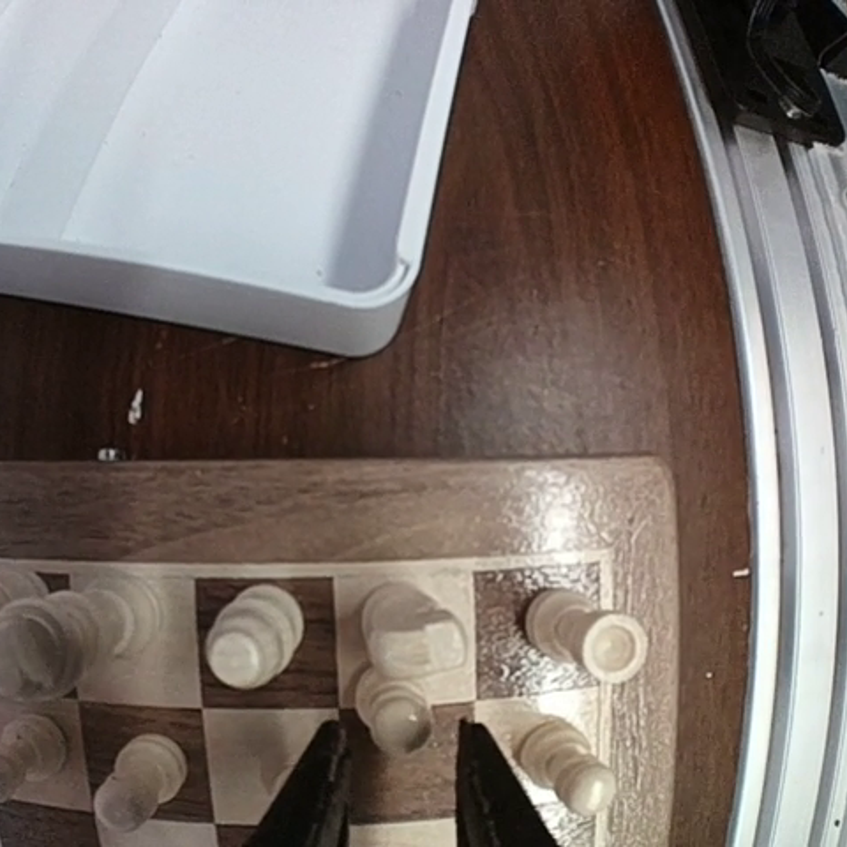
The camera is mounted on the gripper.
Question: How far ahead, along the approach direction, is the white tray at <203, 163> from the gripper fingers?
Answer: 11 cm

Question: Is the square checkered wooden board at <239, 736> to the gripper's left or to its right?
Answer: Left

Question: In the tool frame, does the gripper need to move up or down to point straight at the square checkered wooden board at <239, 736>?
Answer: Down

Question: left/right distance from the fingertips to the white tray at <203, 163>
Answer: 6 cm left

